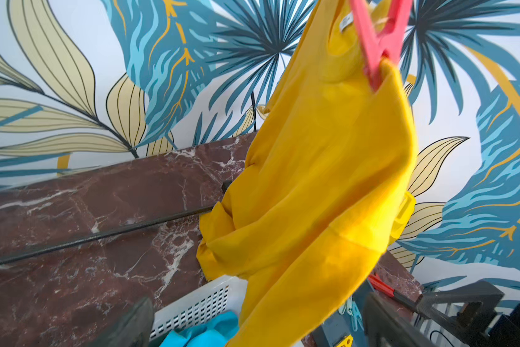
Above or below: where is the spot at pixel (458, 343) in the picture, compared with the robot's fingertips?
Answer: The spot at pixel (458, 343) appears below the robot's fingertips in the picture.
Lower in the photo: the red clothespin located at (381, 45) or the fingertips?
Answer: In the photo, the fingertips appear lower than the red clothespin located at (381, 45).
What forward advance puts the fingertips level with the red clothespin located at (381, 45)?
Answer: Estimated 6.3 cm.
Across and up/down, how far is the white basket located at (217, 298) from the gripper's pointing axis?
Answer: Aligning the claw with the white basket located at (217, 298) in the end effector's frame takes 6.6 cm to the left and 22.9 cm down.
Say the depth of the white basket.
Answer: 34.9 cm.
